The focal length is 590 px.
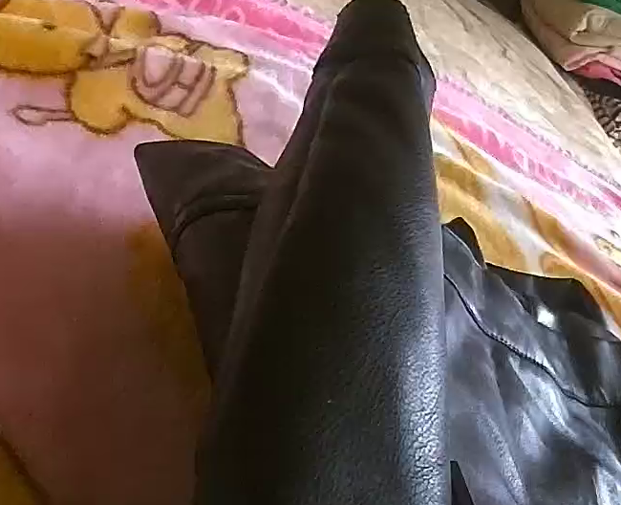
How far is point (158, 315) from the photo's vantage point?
0.230m

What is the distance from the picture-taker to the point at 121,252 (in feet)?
0.804

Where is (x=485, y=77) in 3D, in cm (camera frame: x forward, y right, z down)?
(93.7, 29.0, -30.2)

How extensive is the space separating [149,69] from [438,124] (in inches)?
11.43

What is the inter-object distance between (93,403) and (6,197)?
0.345 ft

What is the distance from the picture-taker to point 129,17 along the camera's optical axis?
41.3cm

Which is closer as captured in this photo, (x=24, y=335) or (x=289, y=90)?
(x=24, y=335)

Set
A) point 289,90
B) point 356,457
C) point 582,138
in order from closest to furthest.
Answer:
point 356,457 < point 289,90 < point 582,138

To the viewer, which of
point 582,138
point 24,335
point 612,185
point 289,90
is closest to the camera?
point 24,335

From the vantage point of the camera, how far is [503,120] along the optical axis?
28.04 inches

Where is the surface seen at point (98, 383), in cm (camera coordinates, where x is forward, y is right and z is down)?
(19.4, -7.5, 4.4)

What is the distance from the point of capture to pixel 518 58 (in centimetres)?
124.6

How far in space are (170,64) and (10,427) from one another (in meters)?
0.273

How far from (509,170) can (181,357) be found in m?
0.451

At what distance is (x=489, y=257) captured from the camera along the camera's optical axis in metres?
0.414

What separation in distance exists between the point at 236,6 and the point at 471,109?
299mm

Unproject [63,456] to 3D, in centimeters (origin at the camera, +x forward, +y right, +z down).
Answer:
(16.8, -8.0, 6.3)

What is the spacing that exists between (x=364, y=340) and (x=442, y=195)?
1.175 ft

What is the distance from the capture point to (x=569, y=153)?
78.8cm

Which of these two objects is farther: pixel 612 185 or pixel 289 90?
pixel 612 185

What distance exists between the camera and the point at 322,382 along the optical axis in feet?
0.300

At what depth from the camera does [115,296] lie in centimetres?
22.5
